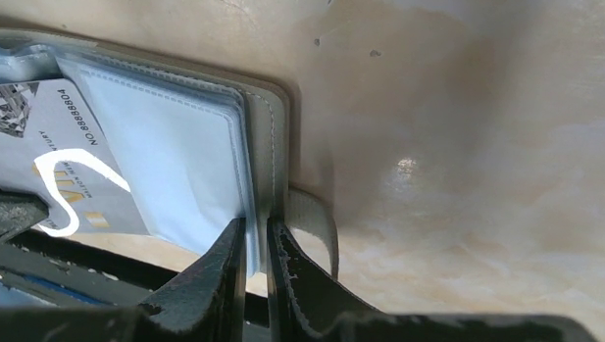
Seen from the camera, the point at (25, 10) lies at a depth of 117mm.
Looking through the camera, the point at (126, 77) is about 113mm away.
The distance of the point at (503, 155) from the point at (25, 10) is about 136mm.
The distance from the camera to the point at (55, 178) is 154mm.
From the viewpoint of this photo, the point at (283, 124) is 113mm away.
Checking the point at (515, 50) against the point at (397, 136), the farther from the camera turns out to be the point at (397, 136).
